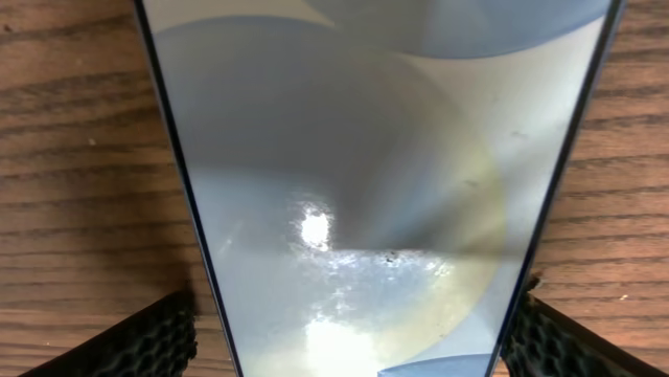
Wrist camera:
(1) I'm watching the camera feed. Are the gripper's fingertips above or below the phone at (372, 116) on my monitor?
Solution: In the image, the gripper's fingertips are below the phone at (372, 116).
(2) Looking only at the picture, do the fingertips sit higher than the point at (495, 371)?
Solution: Yes.
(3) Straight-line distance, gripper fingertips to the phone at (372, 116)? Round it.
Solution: Looks like 6 centimetres.
